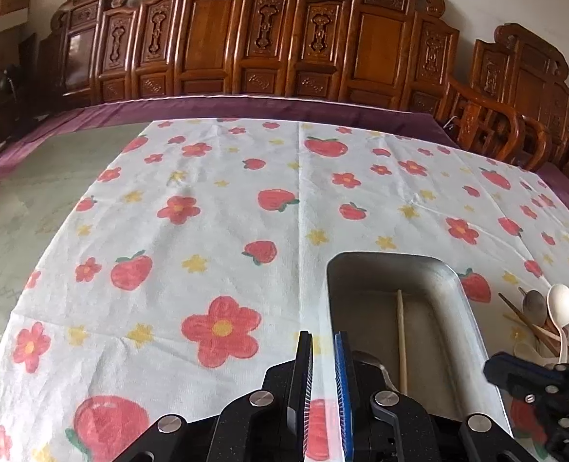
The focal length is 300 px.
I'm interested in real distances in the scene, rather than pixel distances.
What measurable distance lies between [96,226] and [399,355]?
383 millimetres

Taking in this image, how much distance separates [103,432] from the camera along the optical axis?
0.163 m

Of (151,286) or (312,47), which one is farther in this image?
(312,47)

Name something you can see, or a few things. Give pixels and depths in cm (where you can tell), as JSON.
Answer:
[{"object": "single wooden chopstick", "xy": [402, 339], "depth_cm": 23.5}, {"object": "rectangular metal tray", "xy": [467, 325], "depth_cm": 20.3}, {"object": "long table", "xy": [58, 208]}]

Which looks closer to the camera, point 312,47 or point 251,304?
point 251,304

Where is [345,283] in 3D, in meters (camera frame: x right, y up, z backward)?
(0.054, -0.046, -0.258)

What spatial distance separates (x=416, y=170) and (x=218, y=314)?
16.56 inches

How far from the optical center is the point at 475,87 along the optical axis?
1046mm

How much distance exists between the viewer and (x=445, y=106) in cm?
108.2

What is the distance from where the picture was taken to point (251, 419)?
6.8 cm

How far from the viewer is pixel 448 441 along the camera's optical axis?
0.056 m

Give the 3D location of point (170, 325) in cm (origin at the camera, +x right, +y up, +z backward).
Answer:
(-10.3, -8.0, -24.4)

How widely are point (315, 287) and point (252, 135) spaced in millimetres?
363

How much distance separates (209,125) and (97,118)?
0.759 metres

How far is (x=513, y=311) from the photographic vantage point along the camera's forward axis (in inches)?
10.44

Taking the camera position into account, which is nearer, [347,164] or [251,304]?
[251,304]

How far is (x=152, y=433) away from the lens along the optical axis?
0.200 feet

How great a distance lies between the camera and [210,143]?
1.689ft
